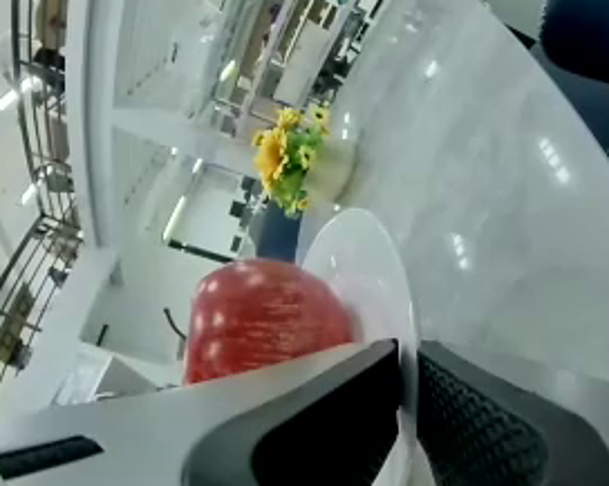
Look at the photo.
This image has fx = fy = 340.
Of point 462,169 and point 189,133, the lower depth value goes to point 462,169.
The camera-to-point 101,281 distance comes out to 4.62 m.
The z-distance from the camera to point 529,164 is 0.19 m.
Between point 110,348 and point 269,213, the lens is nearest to point 269,213.
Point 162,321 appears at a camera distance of 5.87 m.
